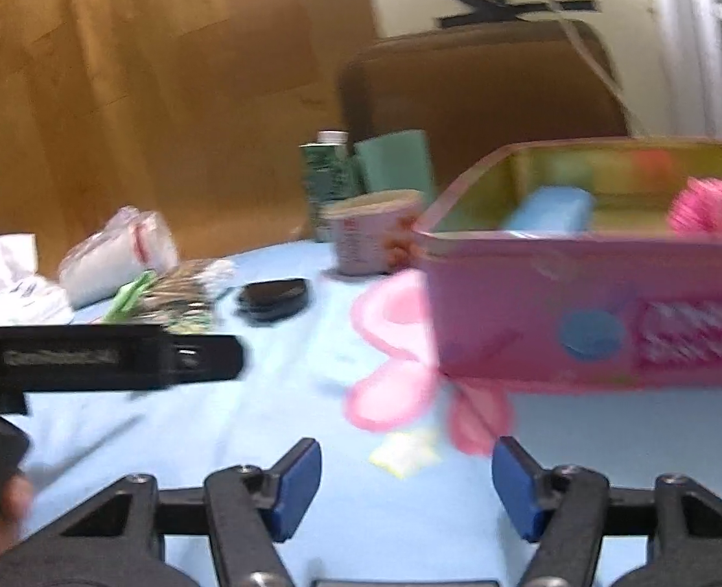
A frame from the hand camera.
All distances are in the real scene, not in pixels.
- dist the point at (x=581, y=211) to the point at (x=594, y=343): 0.174 meters
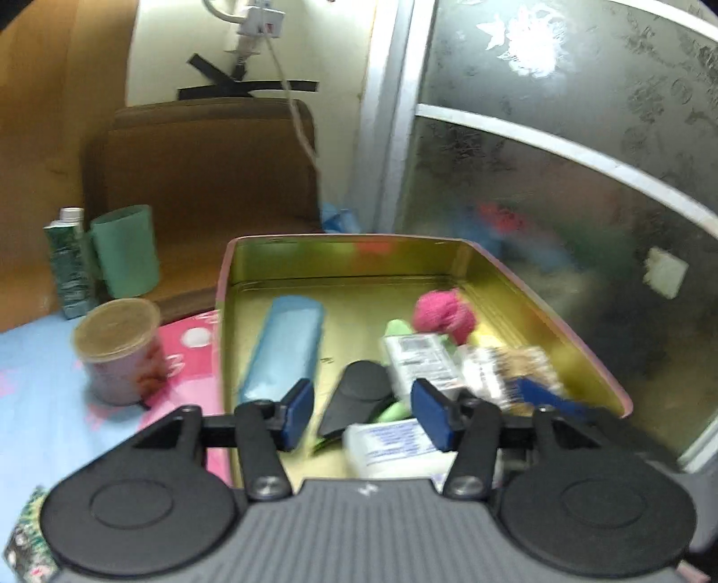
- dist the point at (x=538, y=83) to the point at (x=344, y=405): 0.486 meters
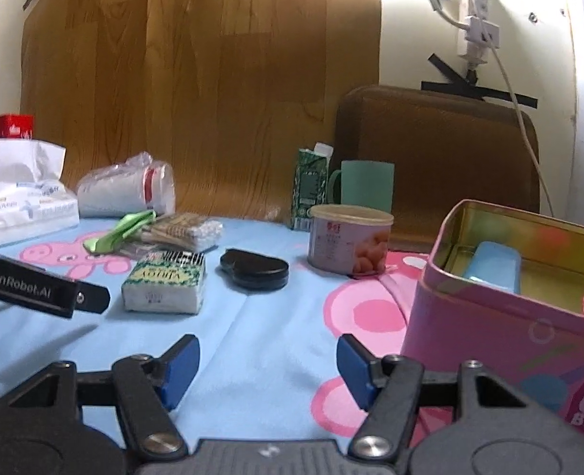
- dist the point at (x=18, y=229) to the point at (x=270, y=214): 0.388 meters
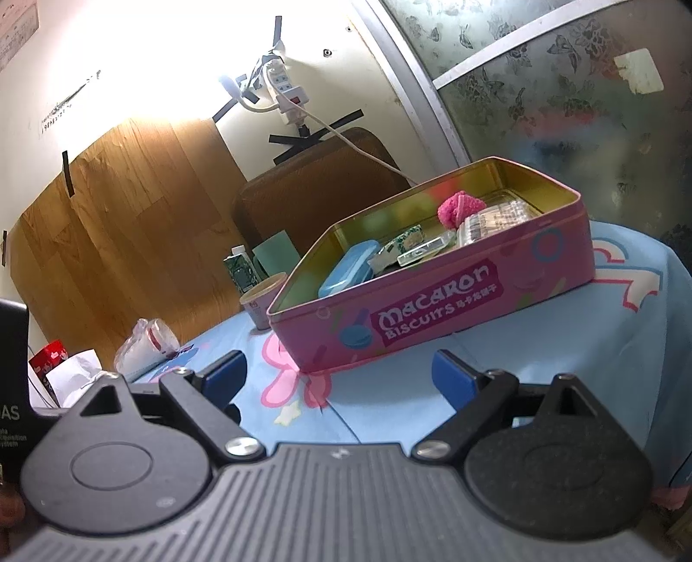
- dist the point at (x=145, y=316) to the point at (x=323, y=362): 0.608 meters
